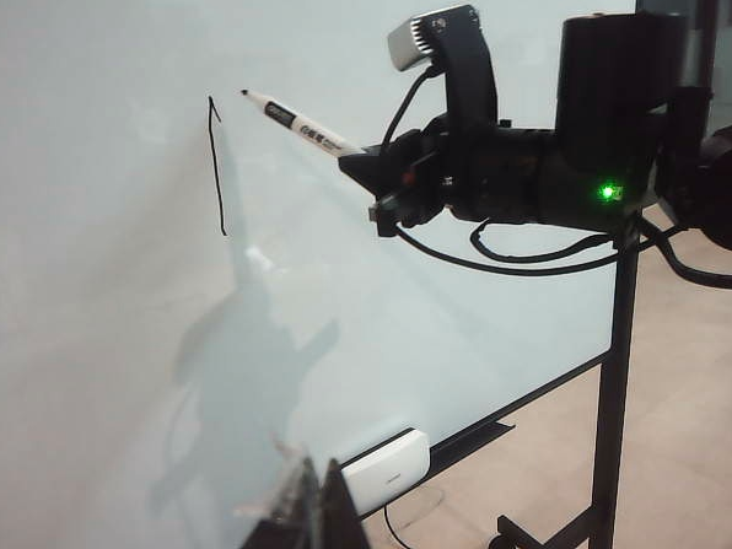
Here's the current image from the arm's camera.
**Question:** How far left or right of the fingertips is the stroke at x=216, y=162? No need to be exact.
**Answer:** 128 millimeters to the left.

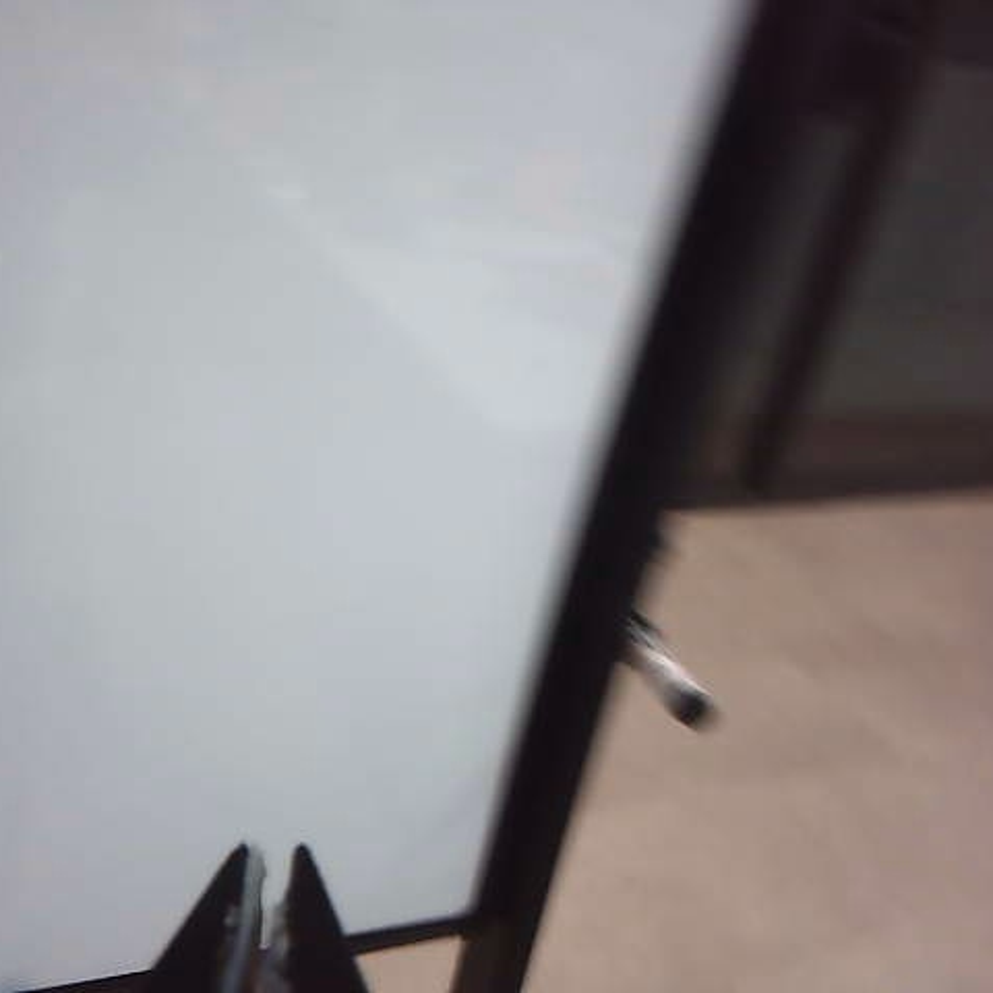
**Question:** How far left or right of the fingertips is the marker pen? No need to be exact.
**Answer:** 136 millimeters to the right.

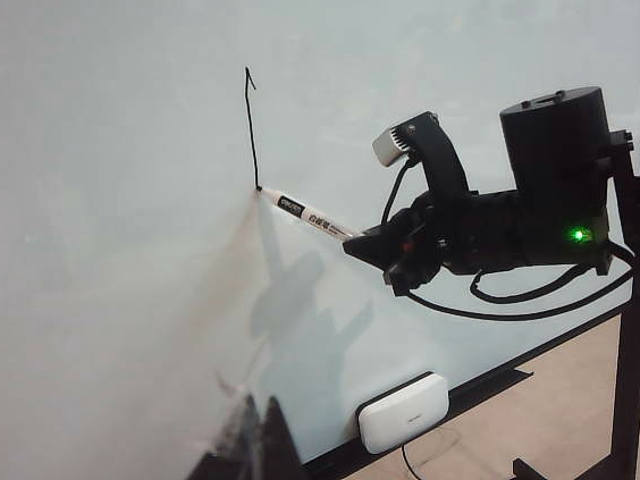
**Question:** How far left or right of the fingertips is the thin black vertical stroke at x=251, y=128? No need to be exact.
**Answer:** 49 millimeters to the left.

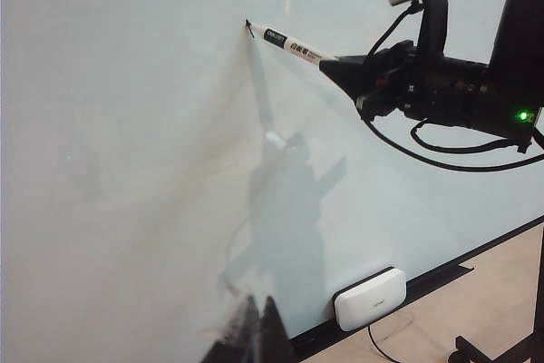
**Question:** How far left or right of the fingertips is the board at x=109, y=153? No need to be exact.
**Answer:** 194 millimeters to the left.

